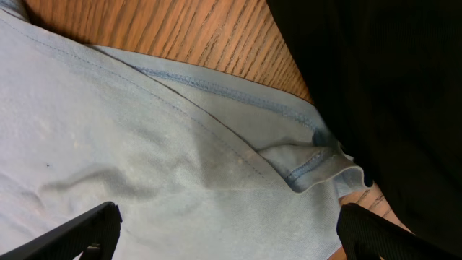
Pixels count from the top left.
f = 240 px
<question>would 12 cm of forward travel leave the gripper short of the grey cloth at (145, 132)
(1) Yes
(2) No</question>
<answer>2</answer>
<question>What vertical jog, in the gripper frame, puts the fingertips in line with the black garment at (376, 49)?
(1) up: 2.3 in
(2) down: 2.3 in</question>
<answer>1</answer>
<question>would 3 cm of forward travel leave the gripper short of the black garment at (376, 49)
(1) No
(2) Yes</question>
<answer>2</answer>
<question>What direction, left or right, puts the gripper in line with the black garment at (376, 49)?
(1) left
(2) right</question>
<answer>2</answer>
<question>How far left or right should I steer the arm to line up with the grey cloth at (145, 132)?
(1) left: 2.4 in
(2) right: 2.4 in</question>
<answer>1</answer>
